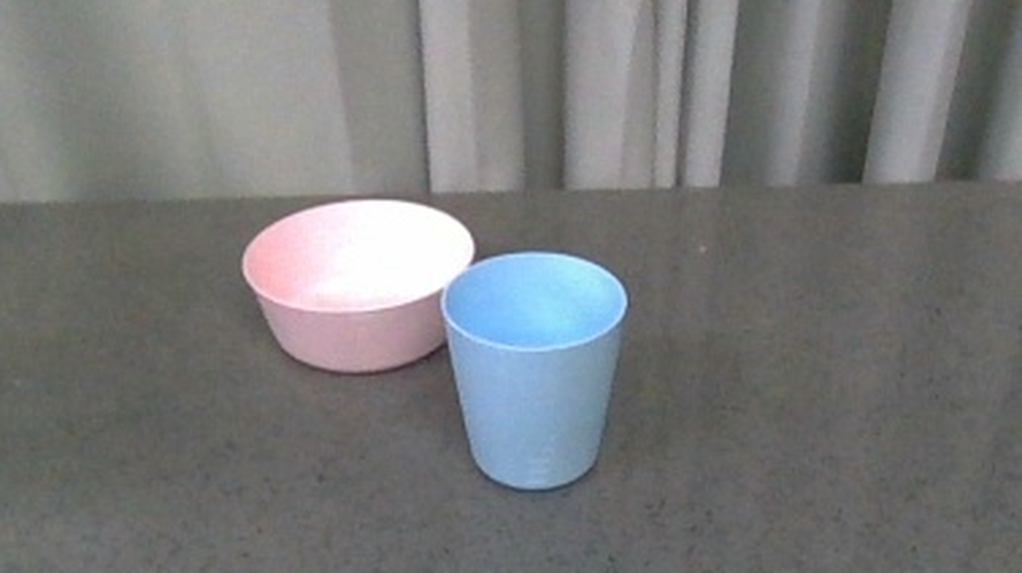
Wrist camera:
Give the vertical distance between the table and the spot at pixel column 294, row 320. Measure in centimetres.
It's 2.9 centimeters up.
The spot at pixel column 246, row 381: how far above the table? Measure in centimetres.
Its height is 0.0 centimeters.
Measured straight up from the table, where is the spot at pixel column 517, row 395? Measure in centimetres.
It's 5.4 centimeters up.
